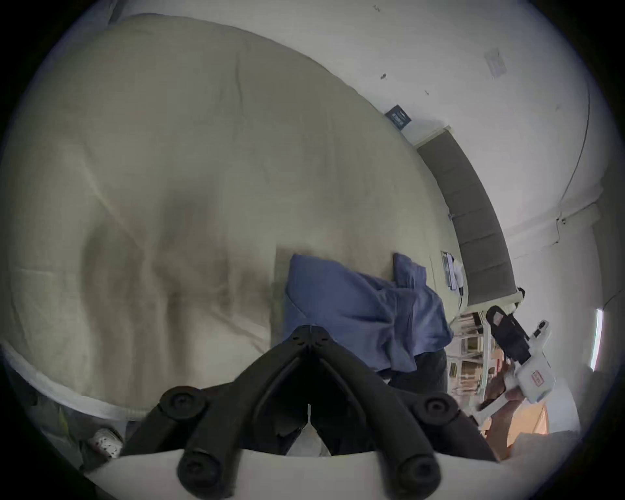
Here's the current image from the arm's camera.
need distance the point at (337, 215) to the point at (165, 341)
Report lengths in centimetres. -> I'd say 25 centimeters.
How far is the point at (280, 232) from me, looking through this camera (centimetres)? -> Maybe 19 centimeters.
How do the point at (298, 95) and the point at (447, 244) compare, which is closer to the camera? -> It's the point at (298, 95).
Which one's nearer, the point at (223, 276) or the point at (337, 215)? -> That's the point at (223, 276).
